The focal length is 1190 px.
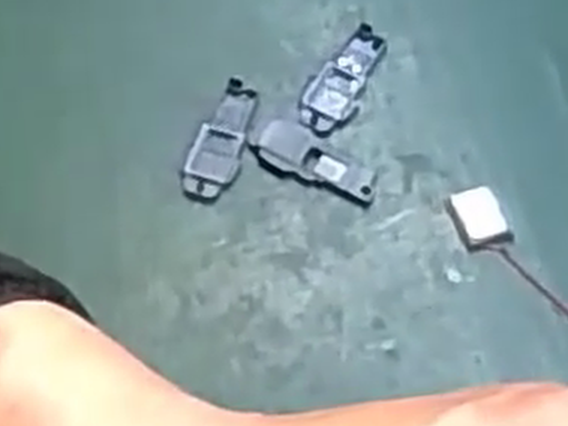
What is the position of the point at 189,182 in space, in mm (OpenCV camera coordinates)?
(-28, -9, 347)

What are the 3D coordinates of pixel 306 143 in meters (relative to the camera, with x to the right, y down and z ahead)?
(0.006, -0.021, 0.353)

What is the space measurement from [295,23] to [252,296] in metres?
0.09

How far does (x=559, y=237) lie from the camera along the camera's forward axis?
0.34 meters

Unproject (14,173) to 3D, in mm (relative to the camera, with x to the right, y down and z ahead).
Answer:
(-80, -12, 350)

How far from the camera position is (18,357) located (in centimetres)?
24.3

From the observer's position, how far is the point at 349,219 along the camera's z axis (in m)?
0.34

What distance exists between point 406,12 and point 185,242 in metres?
0.10

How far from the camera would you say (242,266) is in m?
0.34

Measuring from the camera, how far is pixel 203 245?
1.116 feet

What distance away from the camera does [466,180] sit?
350mm

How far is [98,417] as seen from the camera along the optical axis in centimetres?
23.3

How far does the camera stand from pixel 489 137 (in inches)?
14.00

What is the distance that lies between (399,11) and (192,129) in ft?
0.26

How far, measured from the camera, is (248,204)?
0.34 meters

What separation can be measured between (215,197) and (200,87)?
0.118 ft
